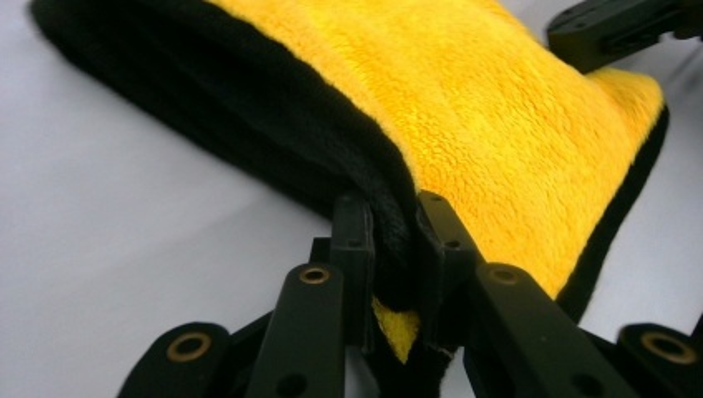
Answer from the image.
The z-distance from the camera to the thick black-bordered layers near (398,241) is 9cm.
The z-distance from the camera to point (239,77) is 12cm.
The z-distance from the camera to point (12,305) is 9cm.
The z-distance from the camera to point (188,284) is 11cm.
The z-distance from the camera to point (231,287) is 11cm.
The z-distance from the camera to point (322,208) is 11cm.
